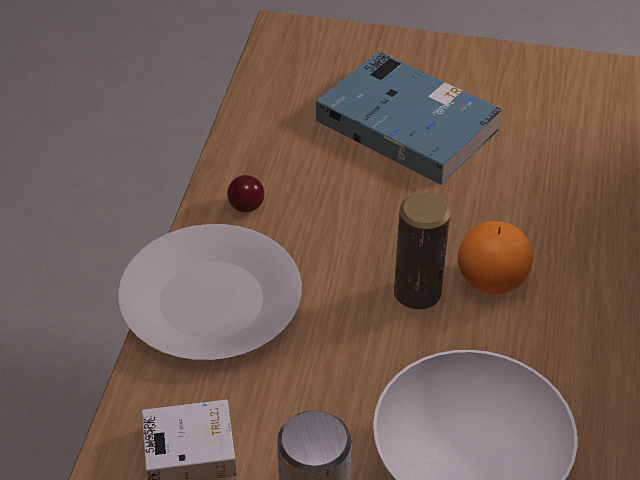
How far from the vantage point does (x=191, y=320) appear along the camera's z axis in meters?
1.349

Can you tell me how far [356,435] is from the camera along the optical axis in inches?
49.14

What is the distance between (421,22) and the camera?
277.3cm

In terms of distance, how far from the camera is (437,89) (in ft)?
5.203

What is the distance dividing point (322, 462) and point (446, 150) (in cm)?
54.2

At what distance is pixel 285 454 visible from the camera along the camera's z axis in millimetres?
1087

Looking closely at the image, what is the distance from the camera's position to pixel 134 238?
2.293 metres

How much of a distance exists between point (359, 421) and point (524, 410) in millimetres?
166

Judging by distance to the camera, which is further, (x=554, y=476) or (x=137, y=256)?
(x=137, y=256)

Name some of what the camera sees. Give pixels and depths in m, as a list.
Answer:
- can [421, 250]: 1.295 m
- book [408, 116]: 1.548 m

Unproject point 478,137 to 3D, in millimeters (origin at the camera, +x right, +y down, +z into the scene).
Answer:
(197, -128, 1542)

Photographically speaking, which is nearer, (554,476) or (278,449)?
(278,449)

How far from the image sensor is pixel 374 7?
2.812 m

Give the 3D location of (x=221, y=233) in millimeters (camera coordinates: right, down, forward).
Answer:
(-113, -7, 1423)

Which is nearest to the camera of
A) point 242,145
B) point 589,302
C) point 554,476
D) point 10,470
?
point 554,476

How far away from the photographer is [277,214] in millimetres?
1471

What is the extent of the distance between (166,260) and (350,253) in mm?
211

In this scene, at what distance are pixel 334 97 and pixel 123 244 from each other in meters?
0.827
